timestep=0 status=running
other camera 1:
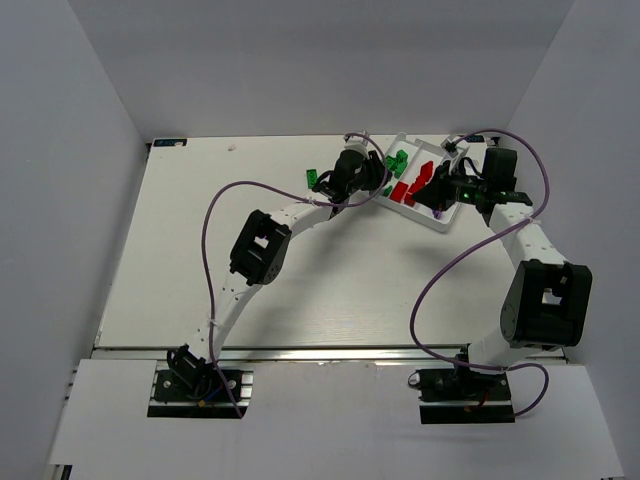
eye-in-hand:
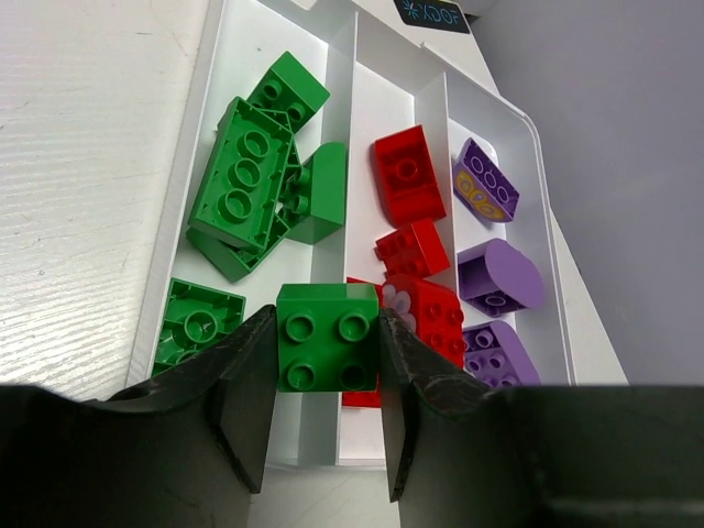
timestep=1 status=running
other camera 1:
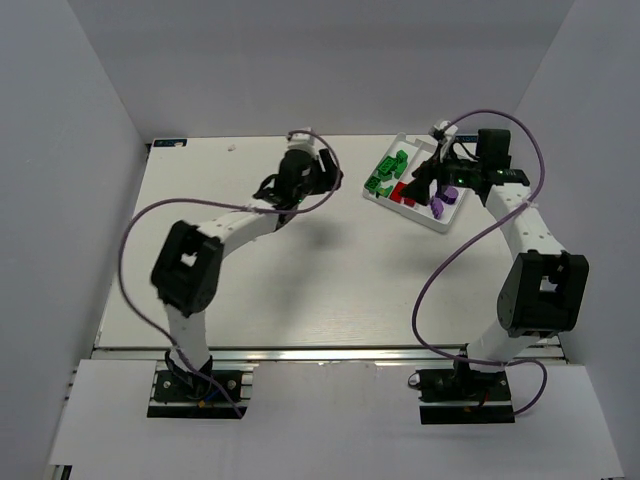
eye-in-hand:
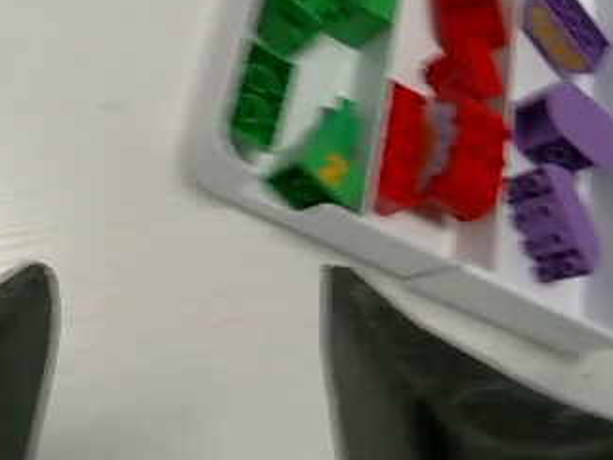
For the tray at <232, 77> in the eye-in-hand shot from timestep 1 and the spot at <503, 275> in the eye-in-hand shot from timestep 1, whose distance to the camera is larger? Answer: the spot at <503, 275> in the eye-in-hand shot from timestep 1
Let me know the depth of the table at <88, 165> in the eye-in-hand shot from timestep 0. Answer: 18.3 cm
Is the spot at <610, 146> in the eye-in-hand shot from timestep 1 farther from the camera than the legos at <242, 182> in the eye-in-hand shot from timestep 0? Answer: yes
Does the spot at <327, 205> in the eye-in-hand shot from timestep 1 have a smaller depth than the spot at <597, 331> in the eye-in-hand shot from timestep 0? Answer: yes
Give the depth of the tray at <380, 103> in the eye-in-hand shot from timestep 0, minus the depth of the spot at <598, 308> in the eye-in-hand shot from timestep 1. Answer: -13.3 cm
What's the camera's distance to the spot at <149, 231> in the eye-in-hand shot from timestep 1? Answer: 31.4 cm
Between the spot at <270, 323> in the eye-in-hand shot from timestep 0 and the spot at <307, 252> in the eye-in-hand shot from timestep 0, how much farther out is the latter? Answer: 10.7 cm
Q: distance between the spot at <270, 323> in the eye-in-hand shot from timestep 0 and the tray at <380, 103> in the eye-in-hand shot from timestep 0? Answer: 23.0 cm
